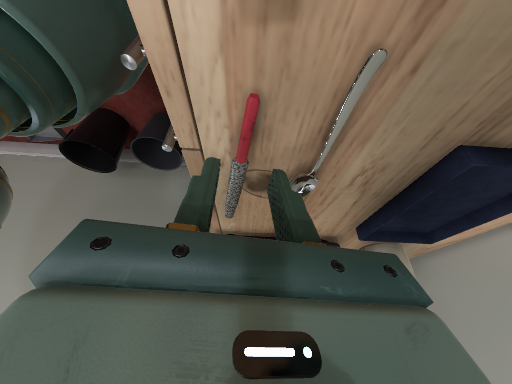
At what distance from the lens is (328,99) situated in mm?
127

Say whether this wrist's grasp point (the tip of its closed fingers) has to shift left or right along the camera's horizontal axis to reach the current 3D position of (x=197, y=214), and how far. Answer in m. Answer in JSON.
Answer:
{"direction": "left", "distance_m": 0.018}

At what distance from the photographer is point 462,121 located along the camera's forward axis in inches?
5.40

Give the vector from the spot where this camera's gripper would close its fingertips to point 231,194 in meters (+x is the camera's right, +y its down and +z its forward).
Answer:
(-0.019, 0.016, 0.068)

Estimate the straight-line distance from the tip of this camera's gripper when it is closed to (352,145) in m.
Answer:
0.090

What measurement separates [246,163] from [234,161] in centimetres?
1.1

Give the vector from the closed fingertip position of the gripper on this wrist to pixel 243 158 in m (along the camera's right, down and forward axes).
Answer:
(-0.002, -0.015, 0.014)

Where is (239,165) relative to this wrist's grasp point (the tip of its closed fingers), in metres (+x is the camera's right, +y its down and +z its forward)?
(-0.006, -0.011, 0.024)

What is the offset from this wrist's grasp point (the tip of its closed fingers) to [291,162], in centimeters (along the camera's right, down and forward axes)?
(4.1, -1.4, 2.6)

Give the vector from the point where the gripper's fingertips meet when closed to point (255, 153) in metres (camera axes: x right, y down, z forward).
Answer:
(0.008, -0.020, 0.018)

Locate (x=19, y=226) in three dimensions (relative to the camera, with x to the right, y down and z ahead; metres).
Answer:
(-1.203, 0.175, 1.003)

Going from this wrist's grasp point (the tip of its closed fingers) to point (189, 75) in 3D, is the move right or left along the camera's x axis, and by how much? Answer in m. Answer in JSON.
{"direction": "left", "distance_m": 0.031}

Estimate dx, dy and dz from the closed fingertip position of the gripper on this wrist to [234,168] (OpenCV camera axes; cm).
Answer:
(-1.1, -0.8, 2.9)

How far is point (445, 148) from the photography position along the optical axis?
0.159 meters

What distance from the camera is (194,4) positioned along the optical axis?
0.295 feet

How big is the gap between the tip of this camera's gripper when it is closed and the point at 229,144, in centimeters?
3.1

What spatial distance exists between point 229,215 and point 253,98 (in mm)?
174

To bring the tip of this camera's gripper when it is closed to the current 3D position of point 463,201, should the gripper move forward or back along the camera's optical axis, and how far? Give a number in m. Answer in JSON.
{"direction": "forward", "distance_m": 0.067}

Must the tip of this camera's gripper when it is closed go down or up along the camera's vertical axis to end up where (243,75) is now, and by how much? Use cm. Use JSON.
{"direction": "up", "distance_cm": 5.5}
